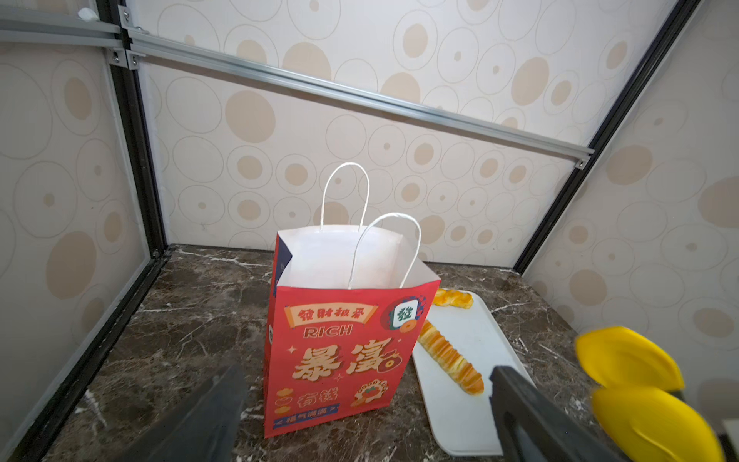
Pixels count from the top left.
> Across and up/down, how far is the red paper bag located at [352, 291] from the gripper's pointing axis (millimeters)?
left: 16 mm, down: 98 mm
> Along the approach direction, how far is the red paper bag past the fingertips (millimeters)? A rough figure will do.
165 mm
